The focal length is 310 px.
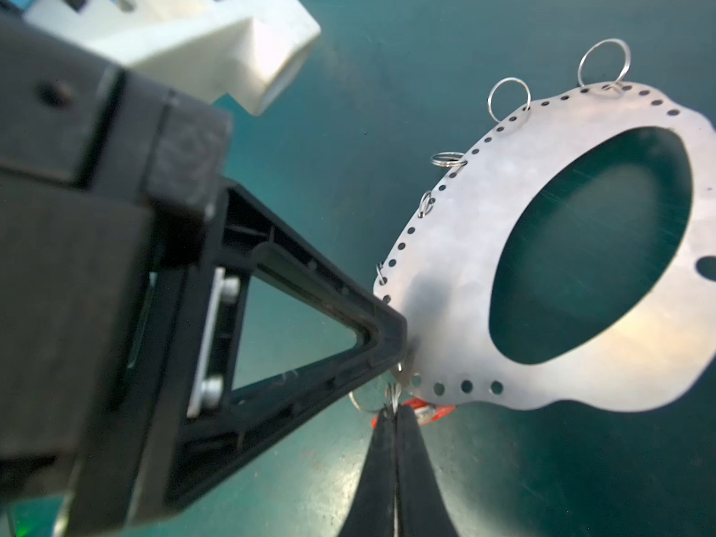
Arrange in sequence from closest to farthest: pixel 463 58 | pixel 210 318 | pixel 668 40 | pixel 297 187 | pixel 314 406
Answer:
pixel 210 318 → pixel 314 406 → pixel 668 40 → pixel 463 58 → pixel 297 187

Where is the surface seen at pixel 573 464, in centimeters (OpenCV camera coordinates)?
(8.3, 7.0, 11.6)

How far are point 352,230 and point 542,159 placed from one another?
11.6cm

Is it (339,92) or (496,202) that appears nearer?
(496,202)

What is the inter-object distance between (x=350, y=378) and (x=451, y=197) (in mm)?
104

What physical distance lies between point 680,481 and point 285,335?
0.624 feet

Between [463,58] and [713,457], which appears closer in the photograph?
[713,457]

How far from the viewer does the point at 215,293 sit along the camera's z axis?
72mm

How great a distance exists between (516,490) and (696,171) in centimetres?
14.2

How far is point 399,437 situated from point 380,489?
15 mm

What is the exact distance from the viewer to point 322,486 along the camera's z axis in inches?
6.56

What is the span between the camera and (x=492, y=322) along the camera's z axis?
0.14 meters

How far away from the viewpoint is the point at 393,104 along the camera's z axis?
218 mm

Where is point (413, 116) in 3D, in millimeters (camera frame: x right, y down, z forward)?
(39, -99, 205)

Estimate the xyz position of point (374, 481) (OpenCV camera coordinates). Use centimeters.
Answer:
(0.4, 4.2, 6.9)

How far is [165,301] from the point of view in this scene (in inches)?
2.61

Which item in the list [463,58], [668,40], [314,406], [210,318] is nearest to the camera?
[210,318]

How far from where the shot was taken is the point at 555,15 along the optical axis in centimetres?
17.0

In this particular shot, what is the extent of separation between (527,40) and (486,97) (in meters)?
0.04

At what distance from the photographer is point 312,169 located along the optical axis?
24.0cm

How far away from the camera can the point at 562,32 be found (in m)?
0.16

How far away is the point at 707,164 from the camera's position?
0.354 feet
